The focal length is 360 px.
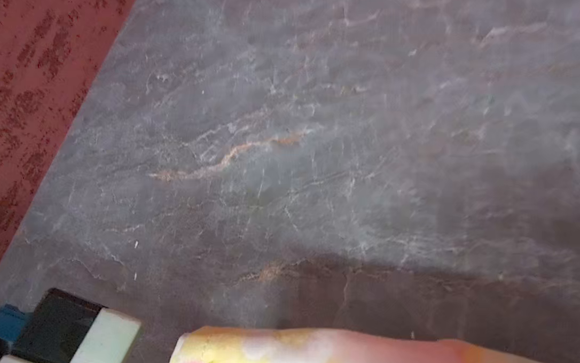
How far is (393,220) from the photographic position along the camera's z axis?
8.42 inches

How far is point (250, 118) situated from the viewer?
0.33 meters

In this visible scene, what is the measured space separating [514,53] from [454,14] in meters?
0.06

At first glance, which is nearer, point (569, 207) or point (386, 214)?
point (569, 207)

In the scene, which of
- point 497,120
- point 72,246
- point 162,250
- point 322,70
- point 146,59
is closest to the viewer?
point 497,120

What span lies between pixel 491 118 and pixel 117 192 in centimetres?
35.6

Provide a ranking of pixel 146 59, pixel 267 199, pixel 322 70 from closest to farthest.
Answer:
pixel 267 199, pixel 322 70, pixel 146 59

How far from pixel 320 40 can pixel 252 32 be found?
9.0 cm

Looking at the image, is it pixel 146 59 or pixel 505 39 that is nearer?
pixel 505 39

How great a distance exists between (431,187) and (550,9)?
0.13 m

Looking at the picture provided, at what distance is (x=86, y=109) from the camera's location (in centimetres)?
51.8

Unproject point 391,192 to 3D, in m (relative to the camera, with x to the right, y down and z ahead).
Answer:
(0.065, 0.007, 0.223)

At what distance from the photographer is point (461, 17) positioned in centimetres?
24.5

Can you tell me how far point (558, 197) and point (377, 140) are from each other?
0.11m

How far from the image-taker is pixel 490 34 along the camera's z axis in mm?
227

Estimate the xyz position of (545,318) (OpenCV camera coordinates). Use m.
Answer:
(0.121, 0.060, 0.149)

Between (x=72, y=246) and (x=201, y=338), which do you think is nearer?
(x=201, y=338)

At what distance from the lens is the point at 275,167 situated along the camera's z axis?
28.8 cm

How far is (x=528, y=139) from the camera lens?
7.35 inches

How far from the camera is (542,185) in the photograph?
6.82 inches

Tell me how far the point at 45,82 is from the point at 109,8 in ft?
0.46

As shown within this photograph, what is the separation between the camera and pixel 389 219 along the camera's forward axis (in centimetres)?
21.6

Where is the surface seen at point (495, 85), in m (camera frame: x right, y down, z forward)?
(0.127, -0.055, 0.211)
